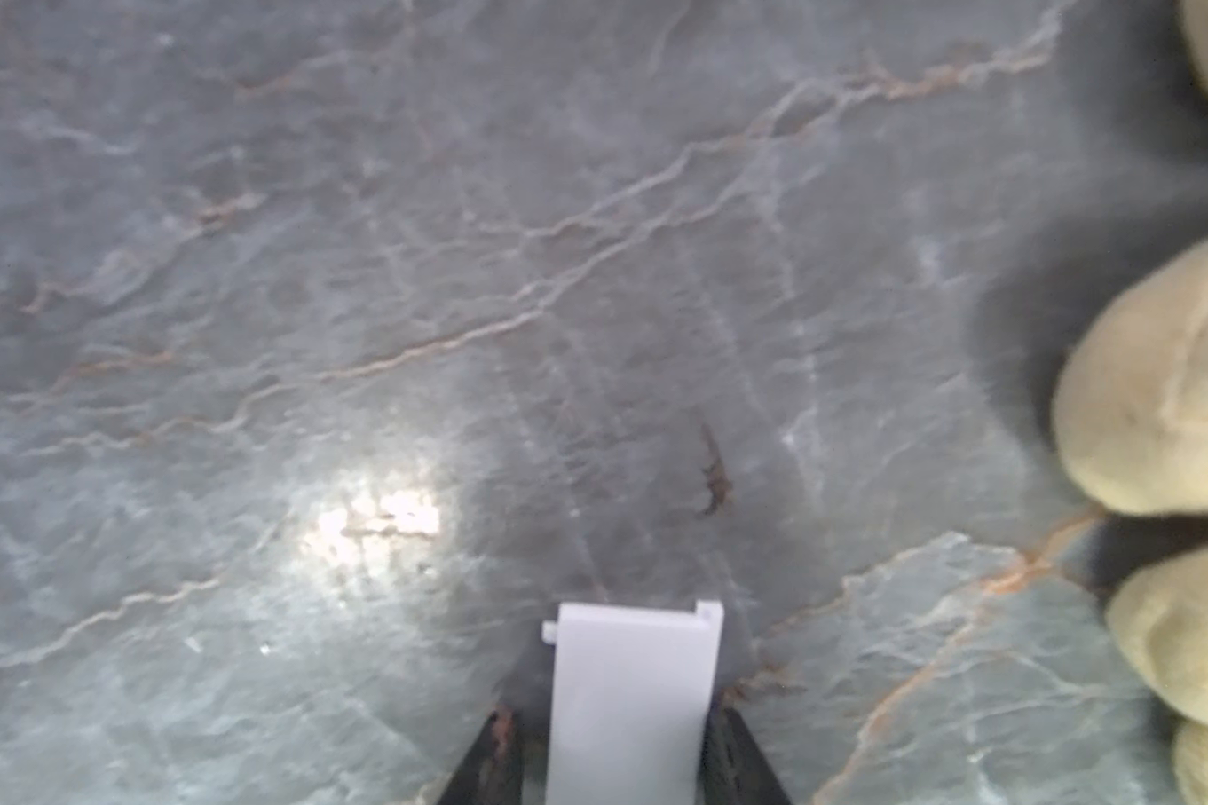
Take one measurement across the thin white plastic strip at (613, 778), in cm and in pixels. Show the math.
True size ≈ 2.4 cm
Opposite edges: (548, 776), (696, 781)
Size in the image = √((696 - 548)² + (781 - 776)²) = 148 px
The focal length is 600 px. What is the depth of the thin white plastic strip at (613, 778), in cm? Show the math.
Depth = focal length · true size / size in the image = 600 · 2.4 / 148 = 9.7 cm
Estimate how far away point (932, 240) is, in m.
0.077
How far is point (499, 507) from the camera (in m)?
0.086
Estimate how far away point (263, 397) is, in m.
0.081
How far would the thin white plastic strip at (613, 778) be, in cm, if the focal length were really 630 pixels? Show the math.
Depth = focal length · true size / size in the image = 630 · 2.4 / 148 = 10.2 cm
